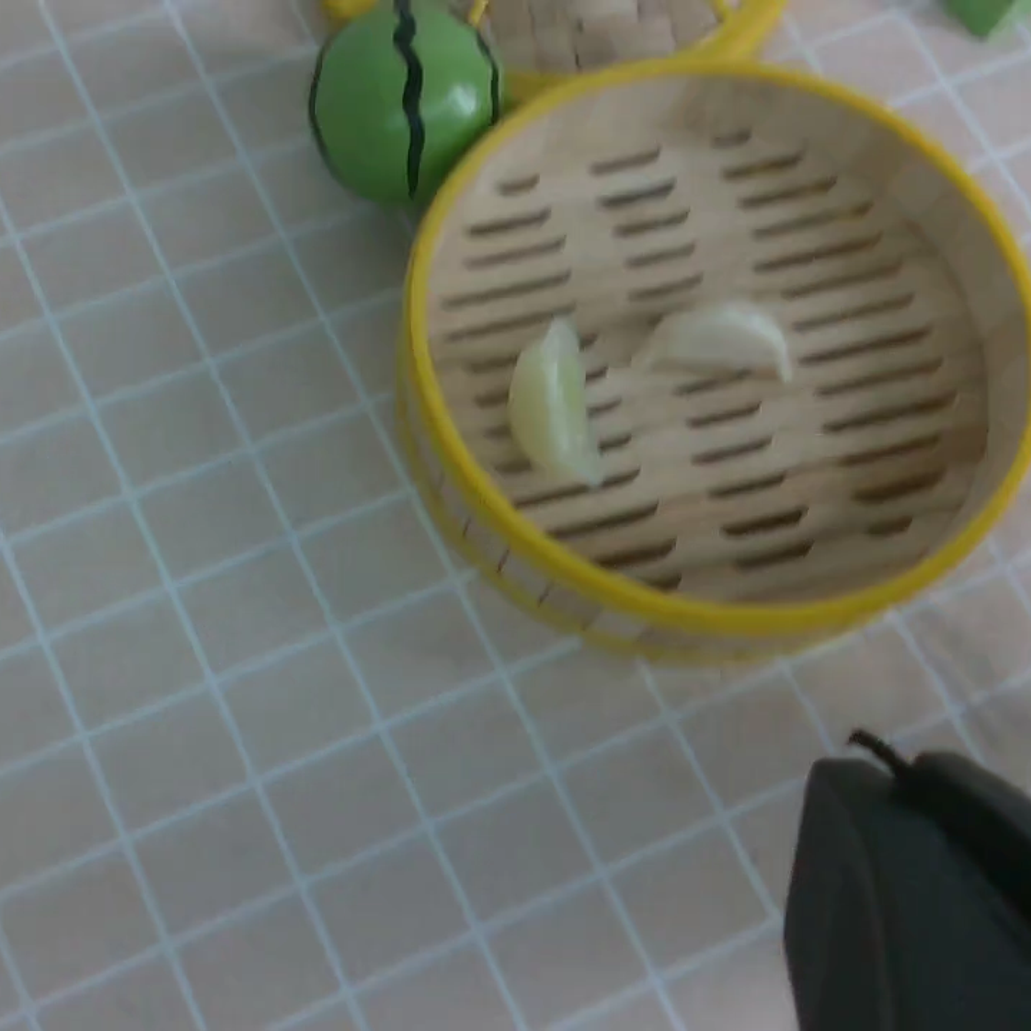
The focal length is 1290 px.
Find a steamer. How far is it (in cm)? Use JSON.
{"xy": [695, 607], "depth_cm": 41.1}
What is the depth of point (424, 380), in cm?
42.8
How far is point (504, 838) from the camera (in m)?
0.45
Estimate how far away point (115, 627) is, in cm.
46.4
